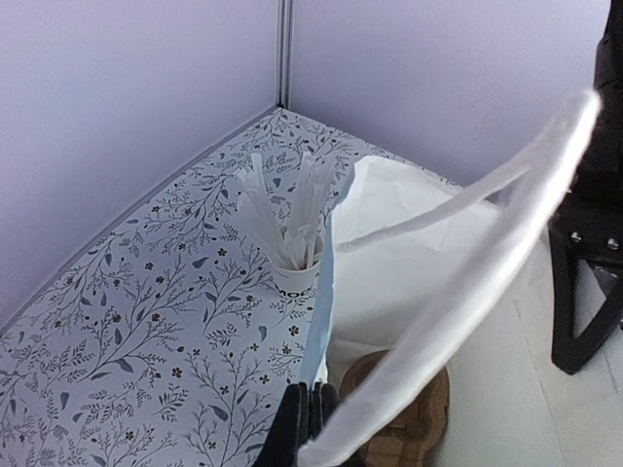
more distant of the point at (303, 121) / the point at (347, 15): The point at (303, 121).
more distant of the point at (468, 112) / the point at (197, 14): The point at (468, 112).
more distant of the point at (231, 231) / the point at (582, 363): The point at (231, 231).
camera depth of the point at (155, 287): 21 inches.
